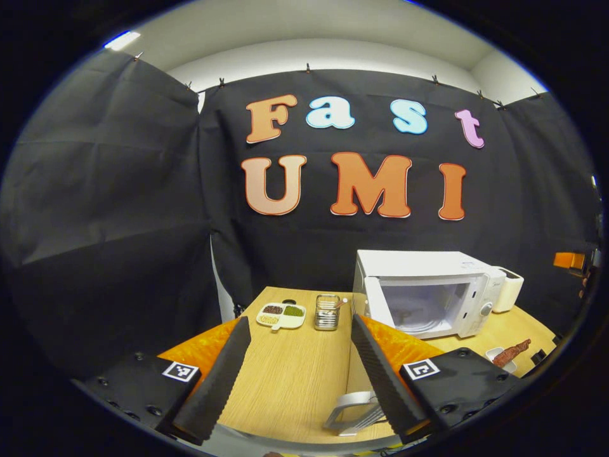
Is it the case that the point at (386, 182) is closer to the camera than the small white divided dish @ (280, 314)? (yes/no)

No

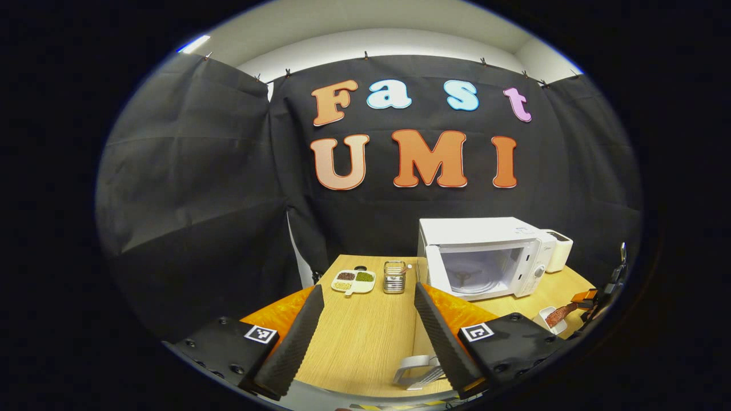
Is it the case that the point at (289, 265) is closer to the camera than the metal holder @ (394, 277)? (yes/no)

No

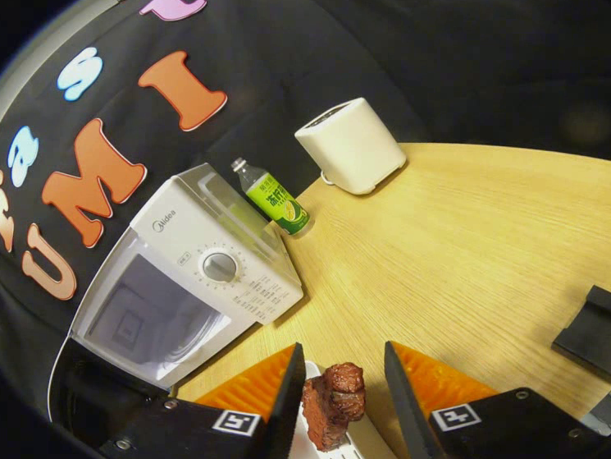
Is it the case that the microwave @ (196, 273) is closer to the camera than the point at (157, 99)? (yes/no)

Yes

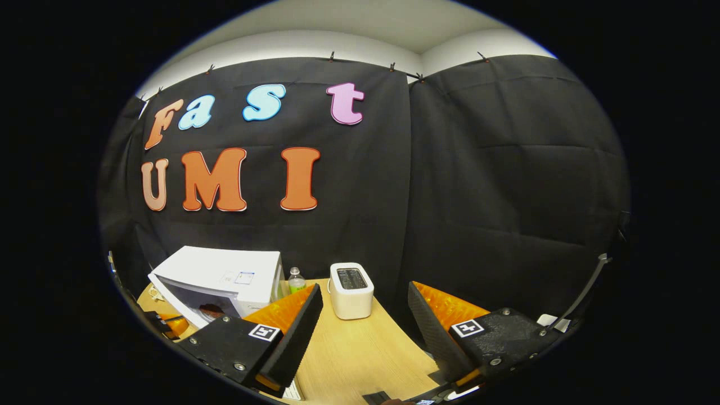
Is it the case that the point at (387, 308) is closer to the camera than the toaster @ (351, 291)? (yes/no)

No

